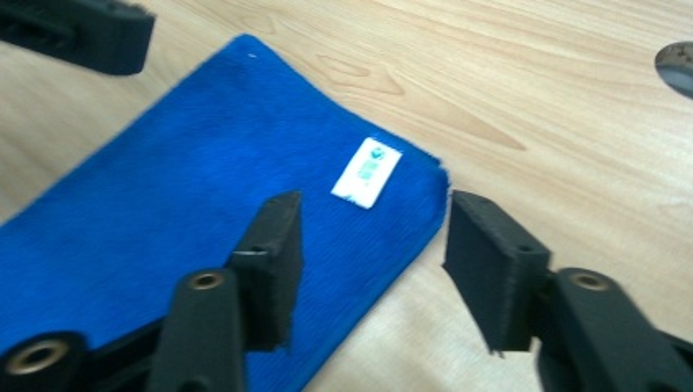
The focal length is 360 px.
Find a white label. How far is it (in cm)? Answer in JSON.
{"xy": [373, 160], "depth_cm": 17.5}
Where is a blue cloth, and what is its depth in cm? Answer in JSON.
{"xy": [244, 138], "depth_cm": 19.2}
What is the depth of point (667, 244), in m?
0.15
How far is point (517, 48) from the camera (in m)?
0.22
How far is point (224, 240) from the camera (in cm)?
16.5
